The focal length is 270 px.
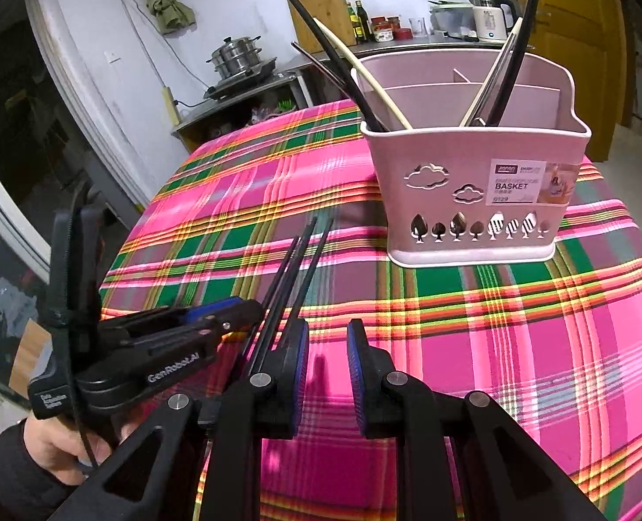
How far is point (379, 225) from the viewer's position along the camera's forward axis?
0.780ft

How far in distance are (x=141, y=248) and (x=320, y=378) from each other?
36.5 centimetres

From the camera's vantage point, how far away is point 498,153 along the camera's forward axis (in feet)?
0.37

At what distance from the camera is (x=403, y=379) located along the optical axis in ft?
0.25

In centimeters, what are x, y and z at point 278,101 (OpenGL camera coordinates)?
(-20.9, 76.2, -112.4)

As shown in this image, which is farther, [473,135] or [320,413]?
[320,413]

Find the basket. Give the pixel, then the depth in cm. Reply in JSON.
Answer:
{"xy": [476, 185], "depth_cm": 13.5}

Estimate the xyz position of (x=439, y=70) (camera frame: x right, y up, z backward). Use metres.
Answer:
(0.091, 0.148, -0.156)

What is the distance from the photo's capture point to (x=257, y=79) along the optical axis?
102.1 centimetres

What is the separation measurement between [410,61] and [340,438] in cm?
26.8

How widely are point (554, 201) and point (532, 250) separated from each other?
0.163 feet

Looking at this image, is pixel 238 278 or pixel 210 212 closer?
pixel 238 278

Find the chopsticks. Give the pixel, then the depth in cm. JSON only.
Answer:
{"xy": [289, 277], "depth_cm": 23.1}

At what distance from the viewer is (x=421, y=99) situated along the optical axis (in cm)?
14.2

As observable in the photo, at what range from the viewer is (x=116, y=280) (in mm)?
339

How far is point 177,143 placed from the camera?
4.048 feet

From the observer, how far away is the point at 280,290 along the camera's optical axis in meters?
0.22

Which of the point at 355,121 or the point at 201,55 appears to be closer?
the point at 355,121

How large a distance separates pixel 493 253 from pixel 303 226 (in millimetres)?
178
